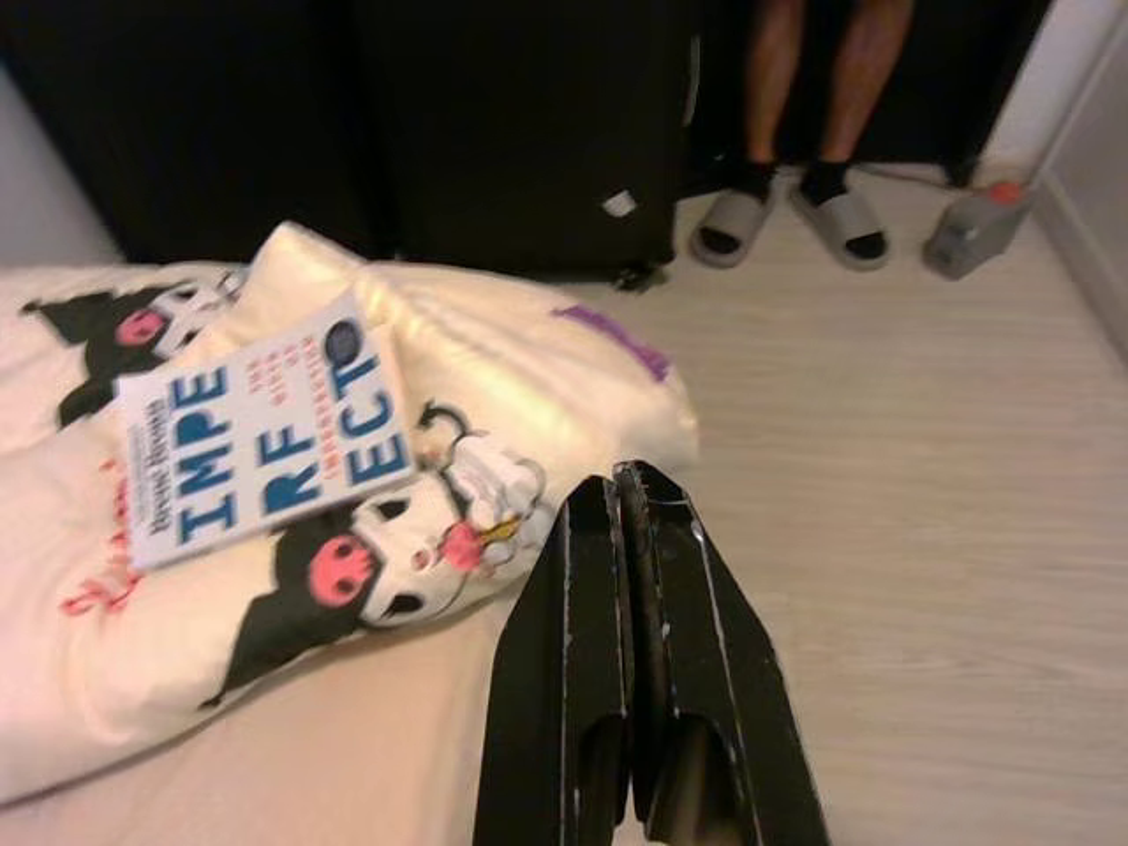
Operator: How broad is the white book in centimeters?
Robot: Approx. 18.5 cm
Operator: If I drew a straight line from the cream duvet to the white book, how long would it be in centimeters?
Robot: Approx. 18.6 cm
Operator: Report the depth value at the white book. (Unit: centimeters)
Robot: Approx. 46.2 cm
